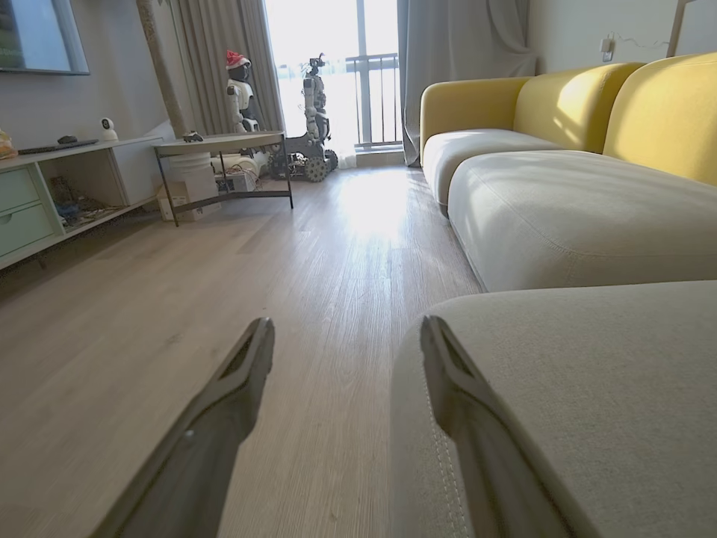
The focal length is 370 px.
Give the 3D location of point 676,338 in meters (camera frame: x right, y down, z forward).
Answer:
(0.299, 0.066, 0.355)

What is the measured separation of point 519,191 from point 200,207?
6.374 ft

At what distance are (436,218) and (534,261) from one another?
1248 millimetres

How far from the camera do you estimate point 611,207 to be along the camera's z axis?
743 millimetres

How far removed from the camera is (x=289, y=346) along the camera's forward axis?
1.004 meters

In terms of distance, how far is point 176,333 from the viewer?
1.107m

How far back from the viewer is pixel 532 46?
3.102m

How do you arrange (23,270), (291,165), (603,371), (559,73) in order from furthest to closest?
(291,165), (559,73), (23,270), (603,371)

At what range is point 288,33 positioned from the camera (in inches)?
136.01

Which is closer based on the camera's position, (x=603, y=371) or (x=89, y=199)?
(x=603, y=371)

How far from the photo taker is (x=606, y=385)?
0.310m

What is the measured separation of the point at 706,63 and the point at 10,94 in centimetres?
277.5

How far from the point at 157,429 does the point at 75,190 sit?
1.889m

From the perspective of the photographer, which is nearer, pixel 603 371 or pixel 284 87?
pixel 603 371

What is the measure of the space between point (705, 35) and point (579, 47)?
1.068m

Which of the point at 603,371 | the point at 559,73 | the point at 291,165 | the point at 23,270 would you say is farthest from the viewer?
the point at 291,165

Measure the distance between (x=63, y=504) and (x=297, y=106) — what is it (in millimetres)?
3558

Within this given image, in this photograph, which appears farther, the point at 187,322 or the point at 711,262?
the point at 187,322

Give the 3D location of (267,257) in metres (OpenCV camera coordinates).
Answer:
(-0.403, -0.049, 1.631)

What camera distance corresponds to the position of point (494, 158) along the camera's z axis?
4.604ft

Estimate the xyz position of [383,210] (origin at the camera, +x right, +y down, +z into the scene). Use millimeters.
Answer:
(144, -341, 2188)

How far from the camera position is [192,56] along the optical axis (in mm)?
3284

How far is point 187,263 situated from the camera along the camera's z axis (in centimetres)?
163.9
